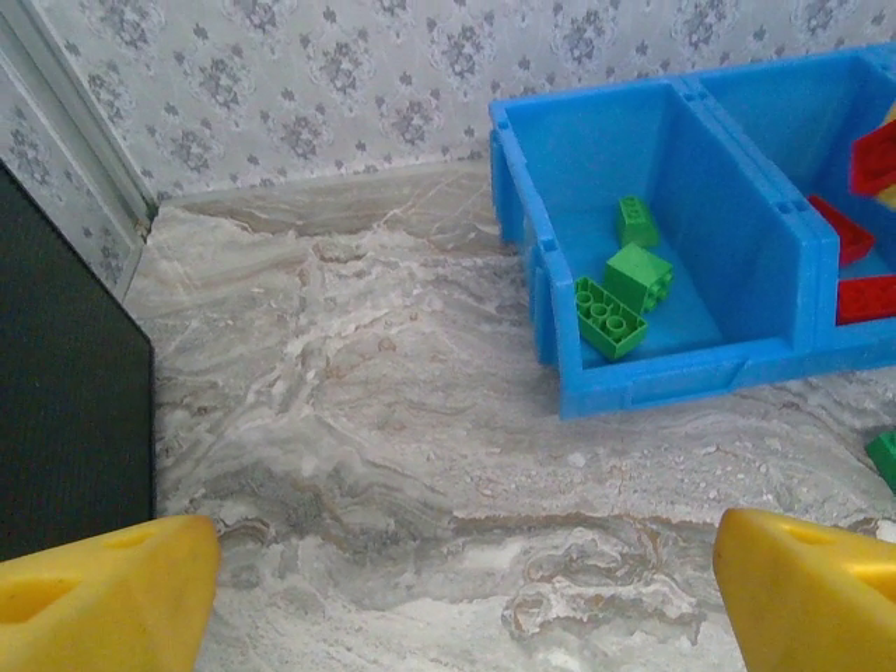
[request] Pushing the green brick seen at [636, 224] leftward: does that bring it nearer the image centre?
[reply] yes
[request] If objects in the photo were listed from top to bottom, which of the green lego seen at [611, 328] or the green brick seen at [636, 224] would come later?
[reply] the green lego
